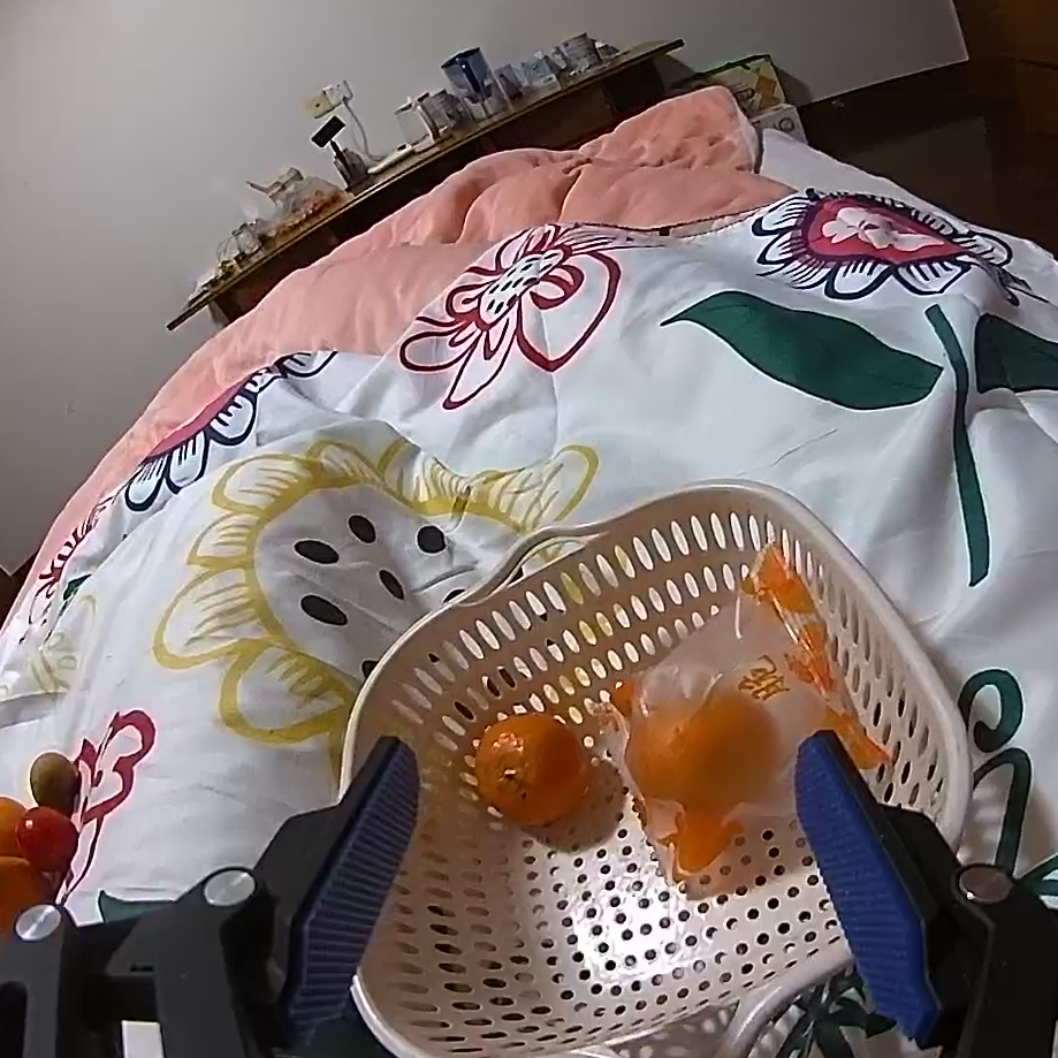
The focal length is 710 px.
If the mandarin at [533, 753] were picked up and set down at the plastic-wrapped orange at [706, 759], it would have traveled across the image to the right.
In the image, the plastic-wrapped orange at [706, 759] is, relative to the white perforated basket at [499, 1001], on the right.
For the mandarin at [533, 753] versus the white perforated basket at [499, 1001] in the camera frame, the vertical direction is up.
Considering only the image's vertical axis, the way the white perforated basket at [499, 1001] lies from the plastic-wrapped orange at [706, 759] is down.
